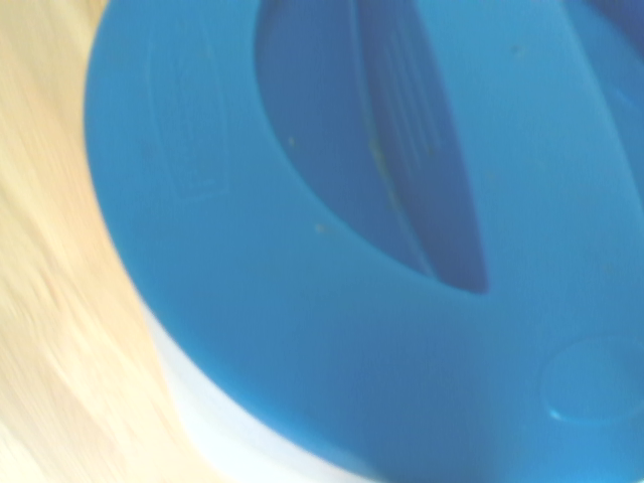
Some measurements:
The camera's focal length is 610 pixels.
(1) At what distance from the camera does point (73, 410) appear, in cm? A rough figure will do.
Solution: 50 centimeters.
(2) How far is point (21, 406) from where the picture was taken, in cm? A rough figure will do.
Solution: 49 centimeters.
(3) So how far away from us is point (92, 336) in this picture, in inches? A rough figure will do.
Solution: 19 inches.
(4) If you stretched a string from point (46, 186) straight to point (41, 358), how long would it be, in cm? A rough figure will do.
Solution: 14 centimeters.
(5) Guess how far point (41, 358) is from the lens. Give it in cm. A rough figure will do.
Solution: 48 centimeters.
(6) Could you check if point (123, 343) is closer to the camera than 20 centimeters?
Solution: Nope.
